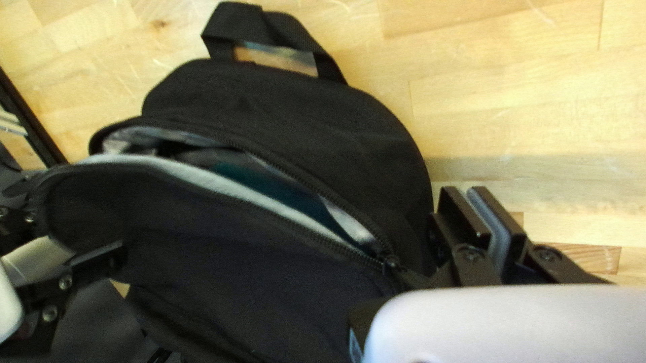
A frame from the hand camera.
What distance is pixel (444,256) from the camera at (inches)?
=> 5.1 in.
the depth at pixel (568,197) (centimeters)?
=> 24.7 cm.
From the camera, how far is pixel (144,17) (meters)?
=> It's 0.311 m away.
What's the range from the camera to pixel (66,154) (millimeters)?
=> 501 mm from the camera.
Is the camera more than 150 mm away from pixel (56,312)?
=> Yes
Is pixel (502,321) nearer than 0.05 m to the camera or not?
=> No
